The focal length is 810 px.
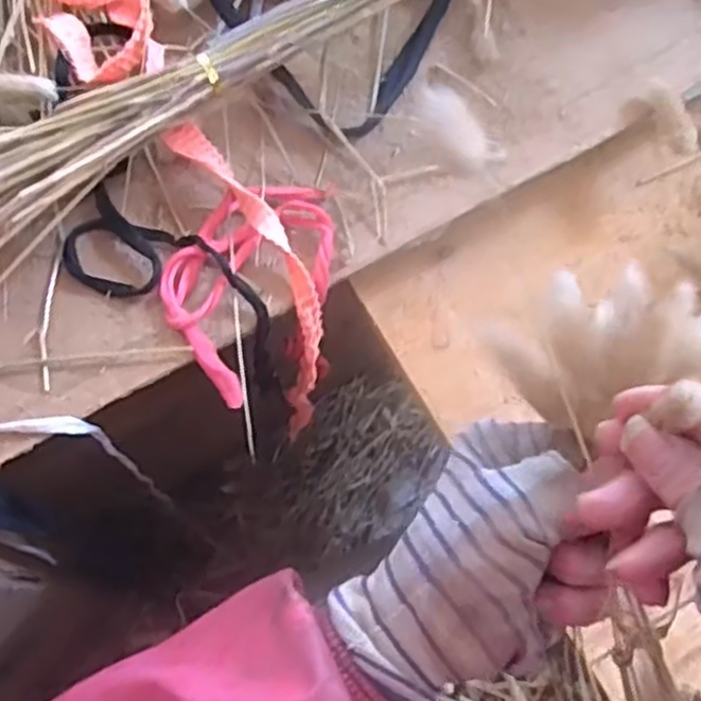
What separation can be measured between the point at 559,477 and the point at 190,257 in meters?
0.207

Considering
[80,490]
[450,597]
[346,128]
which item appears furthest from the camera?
[80,490]

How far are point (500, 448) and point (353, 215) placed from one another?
164 mm

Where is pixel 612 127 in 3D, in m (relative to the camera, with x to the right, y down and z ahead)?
(0.142, -0.122, 0.455)

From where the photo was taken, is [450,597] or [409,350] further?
[409,350]

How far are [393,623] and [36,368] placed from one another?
0.204 meters

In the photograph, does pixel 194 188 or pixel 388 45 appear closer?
pixel 194 188

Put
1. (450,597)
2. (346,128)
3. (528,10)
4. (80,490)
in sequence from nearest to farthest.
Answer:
(450,597)
(346,128)
(528,10)
(80,490)

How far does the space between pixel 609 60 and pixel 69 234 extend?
0.314 meters

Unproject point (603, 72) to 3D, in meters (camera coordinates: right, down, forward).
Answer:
(0.141, -0.156, 0.468)

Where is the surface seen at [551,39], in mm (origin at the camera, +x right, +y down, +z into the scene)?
(114, -177, 474)

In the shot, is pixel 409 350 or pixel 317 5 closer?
pixel 317 5

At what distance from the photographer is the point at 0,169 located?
0.356 metres

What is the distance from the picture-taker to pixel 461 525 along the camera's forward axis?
0.949 feet

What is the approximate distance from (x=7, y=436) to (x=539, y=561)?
0.239 m

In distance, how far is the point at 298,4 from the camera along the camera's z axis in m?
0.391

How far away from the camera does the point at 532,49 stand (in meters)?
0.471

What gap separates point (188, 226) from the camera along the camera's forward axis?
410 mm

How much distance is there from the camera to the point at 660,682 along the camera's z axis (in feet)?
0.946

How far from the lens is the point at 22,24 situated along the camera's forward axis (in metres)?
0.401

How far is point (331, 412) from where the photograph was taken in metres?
0.928

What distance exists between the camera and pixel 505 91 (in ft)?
1.497

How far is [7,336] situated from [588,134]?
32.3cm
